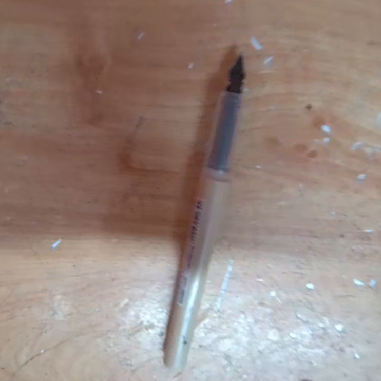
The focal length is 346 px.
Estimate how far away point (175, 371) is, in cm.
15.9
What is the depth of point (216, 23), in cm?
13.3
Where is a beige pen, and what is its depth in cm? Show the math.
Pixel: (204, 217)
Opposite edges: (170, 369), (244, 63)
Size in pixels = sqrt((244 - 170)**2 + (369 - 63)**2) = 315 px
Actual size ~ 12.4 cm
Distance from the camera = focal length * actual size / size in pixels = 346 * 12.4 / 315 = 13.6 cm
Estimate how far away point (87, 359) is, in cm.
15.9
